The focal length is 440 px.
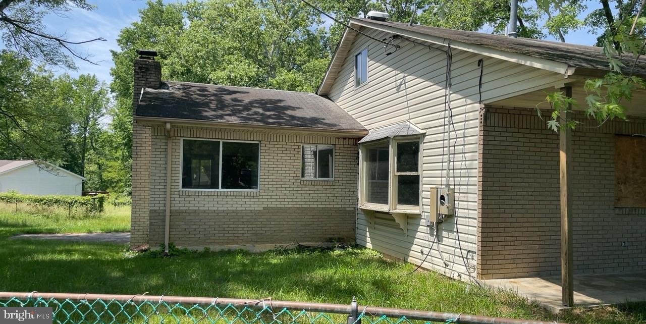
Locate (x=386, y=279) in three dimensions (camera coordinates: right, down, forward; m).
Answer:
(1.01, 1.89, 7.03)

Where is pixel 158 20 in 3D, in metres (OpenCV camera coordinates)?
(-14.14, -12.14, 37.75)

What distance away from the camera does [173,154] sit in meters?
10.3

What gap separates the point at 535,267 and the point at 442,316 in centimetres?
597

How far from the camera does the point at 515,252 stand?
7262mm

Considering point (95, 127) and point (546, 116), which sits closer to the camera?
point (546, 116)

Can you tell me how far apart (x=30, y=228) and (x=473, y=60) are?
16.8 metres

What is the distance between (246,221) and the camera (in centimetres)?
1092

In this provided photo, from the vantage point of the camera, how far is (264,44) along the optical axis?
1228 inches

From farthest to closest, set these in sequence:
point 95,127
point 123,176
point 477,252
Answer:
point 95,127 → point 123,176 → point 477,252

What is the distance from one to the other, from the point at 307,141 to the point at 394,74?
2894 millimetres

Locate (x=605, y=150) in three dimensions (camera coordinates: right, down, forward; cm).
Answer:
(516, -22, 802)

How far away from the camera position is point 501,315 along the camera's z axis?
538 centimetres

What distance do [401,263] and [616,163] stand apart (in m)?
4.41

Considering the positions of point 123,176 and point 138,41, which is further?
point 123,176

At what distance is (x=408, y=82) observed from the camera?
31.2ft

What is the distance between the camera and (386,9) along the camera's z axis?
2830 centimetres

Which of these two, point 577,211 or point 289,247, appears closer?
point 577,211

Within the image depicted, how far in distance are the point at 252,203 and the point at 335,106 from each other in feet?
14.4

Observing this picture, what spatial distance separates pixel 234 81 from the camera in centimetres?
2602

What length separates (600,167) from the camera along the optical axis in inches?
314

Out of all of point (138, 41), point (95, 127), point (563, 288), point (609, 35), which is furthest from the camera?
point (95, 127)

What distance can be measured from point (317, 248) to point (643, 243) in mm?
6790
